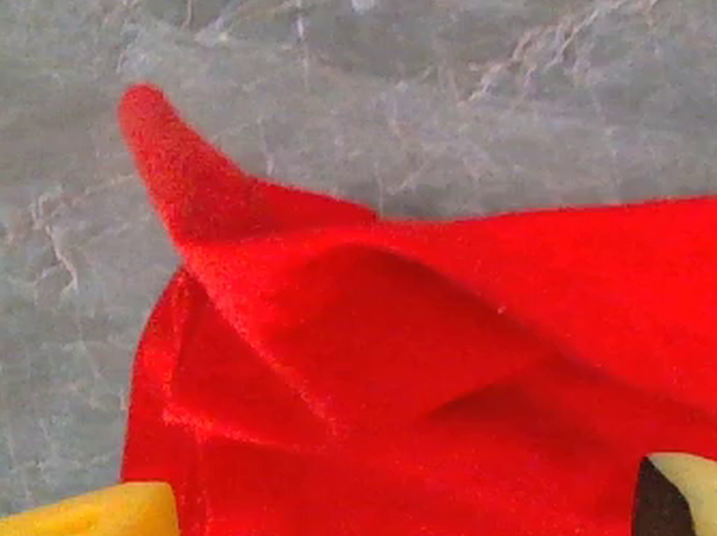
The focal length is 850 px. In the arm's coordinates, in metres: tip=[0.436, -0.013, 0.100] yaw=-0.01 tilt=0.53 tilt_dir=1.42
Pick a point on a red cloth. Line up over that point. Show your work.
Red cloth: at (396, 417)
Spot straight below the gripper: (378, 387)
Gap right in the picture ~ 0.004 m
Gap up in the picture ~ -0.006 m
Picture right, in the arm's axes = (cos(yaw), sin(yaw)) = (cos(-0.01), sin(-0.01)) = (1.000, -0.010)
Picture up, in the arm's axes = (-sin(yaw), cos(yaw)) = (0.010, 1.000)
Move = gap right * picture right + gap up * picture up = 0.004 * (1.000, -0.010) + (-0.006) * (0.010, 1.000) = (0.004, -0.006) m
Target = tip + move = (0.436, -0.013) + (0.004, -0.006) = (0.440, -0.019) m
Length of the move = sqrt(0.004**2 + (-0.006)**2) = 0.007 m
Lined up before the move (within 0.02 m)? 0.007 < 0.02, so yes
